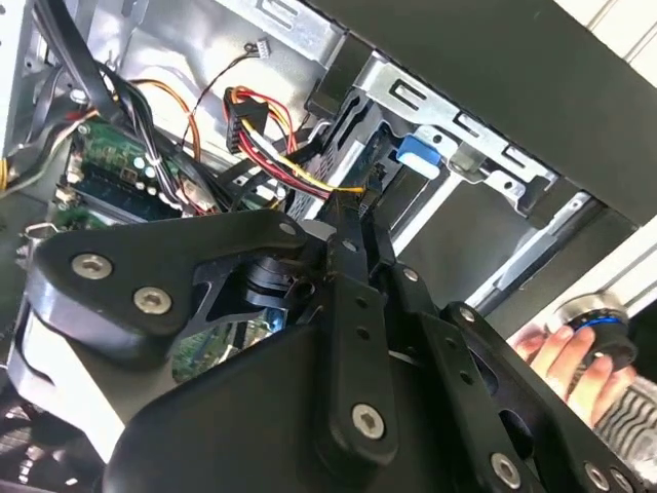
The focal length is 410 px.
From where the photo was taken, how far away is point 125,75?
28.4cm

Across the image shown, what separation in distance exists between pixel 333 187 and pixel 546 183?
80 millimetres

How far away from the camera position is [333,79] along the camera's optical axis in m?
0.13

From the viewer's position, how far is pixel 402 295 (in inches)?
4.49

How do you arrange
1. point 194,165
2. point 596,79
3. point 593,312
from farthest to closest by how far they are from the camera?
point 593,312 > point 194,165 > point 596,79

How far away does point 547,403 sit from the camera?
9.2 centimetres

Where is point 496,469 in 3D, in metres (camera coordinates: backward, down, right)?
(-0.064, 0.036, 0.027)

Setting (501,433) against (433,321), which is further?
(433,321)

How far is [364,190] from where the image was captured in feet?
0.53

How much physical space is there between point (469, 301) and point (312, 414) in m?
0.13

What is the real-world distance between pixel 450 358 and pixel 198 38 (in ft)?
0.89

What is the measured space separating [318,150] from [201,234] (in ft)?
0.44

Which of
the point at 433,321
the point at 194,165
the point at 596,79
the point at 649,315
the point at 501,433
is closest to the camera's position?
the point at 501,433

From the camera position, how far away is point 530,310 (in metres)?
0.17

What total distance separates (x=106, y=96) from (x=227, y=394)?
173 mm

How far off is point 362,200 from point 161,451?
0.396ft

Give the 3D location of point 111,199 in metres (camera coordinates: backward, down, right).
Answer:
(-0.291, -0.032, -0.155)

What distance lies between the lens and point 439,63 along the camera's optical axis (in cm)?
12.1

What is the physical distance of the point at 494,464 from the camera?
6.5 centimetres

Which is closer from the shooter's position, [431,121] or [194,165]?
[431,121]

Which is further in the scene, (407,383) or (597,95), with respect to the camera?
(597,95)

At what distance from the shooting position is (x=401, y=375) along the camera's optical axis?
0.283ft

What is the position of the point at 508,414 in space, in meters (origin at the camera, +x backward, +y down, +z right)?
(-0.098, 0.041, 0.044)
